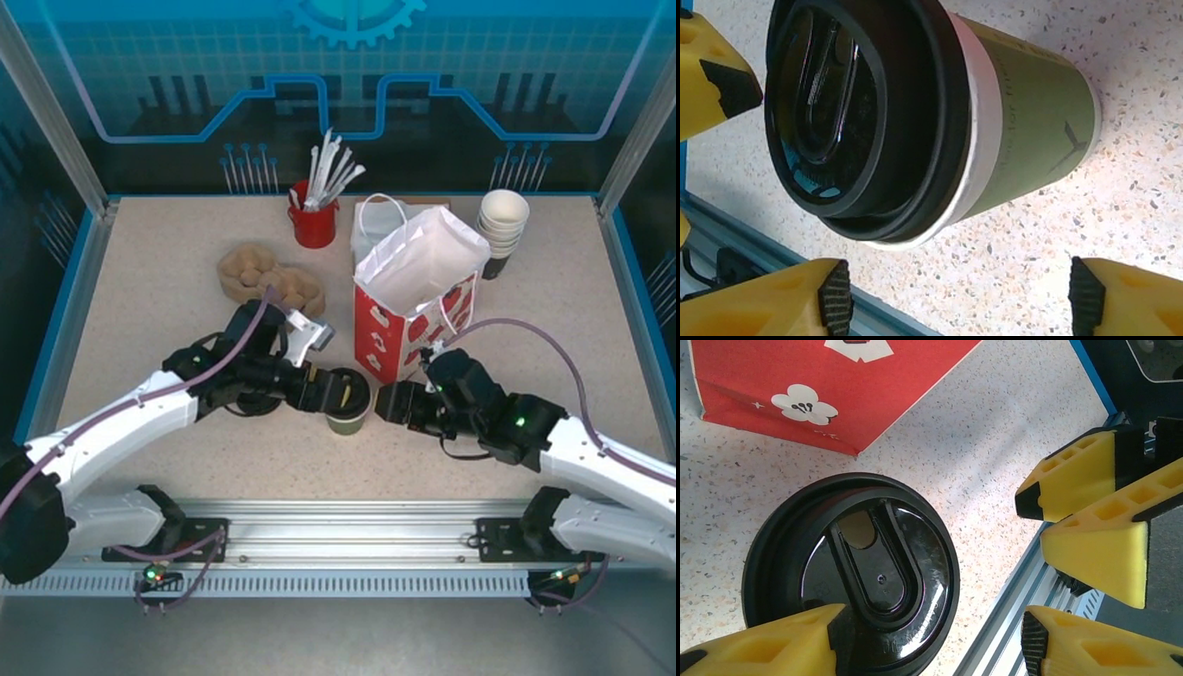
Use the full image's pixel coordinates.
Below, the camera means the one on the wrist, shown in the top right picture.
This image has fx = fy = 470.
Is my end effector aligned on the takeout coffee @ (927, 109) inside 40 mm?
yes
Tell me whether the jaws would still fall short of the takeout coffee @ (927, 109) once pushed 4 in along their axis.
no
